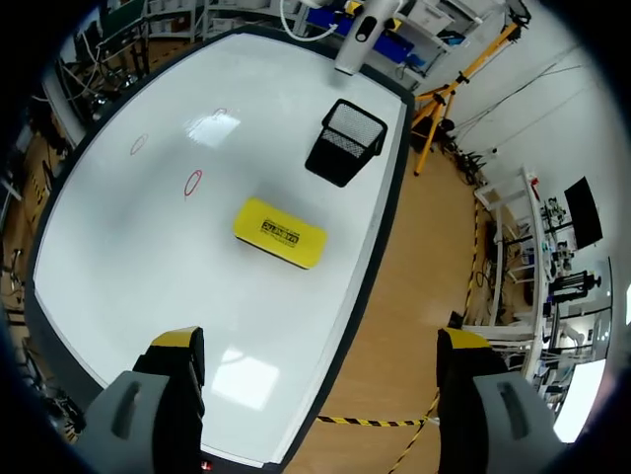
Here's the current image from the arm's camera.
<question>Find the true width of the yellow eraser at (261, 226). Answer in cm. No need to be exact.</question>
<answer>I'd put it at 5 cm.</answer>
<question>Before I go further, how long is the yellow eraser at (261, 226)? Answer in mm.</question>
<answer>Estimated 109 mm.</answer>
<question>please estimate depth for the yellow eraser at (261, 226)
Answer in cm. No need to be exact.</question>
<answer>Close to 24 cm.</answer>
